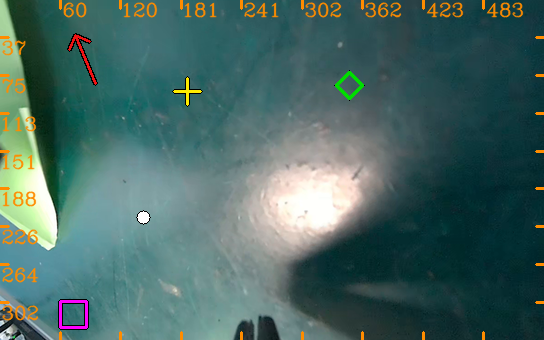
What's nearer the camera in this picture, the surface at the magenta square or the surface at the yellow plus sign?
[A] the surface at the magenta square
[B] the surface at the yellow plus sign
B
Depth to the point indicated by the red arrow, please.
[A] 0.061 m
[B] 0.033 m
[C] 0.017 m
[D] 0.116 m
D
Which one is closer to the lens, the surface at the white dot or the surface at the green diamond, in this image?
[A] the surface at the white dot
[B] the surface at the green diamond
B
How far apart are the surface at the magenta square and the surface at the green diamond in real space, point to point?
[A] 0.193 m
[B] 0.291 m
B
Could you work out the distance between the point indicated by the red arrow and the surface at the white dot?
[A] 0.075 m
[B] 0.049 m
A
